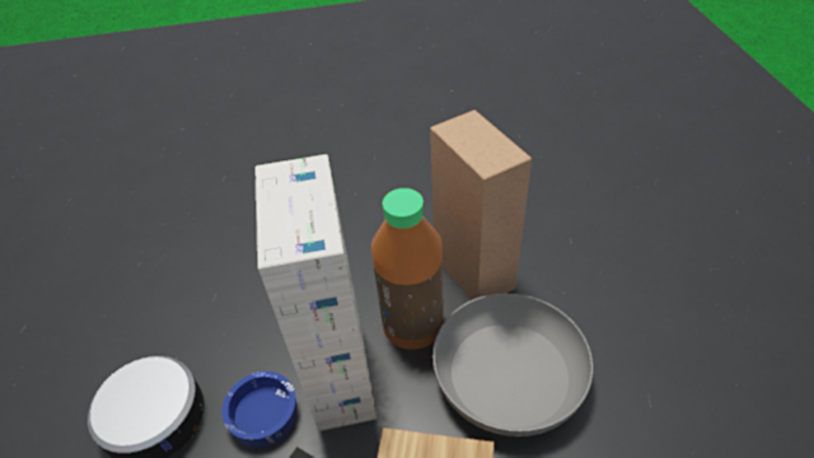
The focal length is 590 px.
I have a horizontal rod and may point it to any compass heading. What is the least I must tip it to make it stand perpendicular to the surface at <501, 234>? around 0°
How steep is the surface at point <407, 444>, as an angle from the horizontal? around 0°
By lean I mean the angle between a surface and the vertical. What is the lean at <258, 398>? around 90°
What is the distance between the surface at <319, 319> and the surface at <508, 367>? around 0.207 m
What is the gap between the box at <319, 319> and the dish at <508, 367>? around 0.055 m
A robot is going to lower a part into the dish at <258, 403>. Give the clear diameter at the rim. around 0.051 m
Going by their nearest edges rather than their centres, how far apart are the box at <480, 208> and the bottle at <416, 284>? around 0.032 m
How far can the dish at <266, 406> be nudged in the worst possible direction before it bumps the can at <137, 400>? around 0.021 m
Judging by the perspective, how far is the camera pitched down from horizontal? around 46°
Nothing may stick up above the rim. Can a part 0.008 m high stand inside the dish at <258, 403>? yes
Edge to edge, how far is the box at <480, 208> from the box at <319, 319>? around 0.106 m
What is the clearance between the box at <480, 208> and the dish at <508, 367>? around 0.009 m
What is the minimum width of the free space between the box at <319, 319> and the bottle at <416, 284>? around 0.020 m
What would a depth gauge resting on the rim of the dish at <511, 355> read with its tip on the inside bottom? around 0.027 m
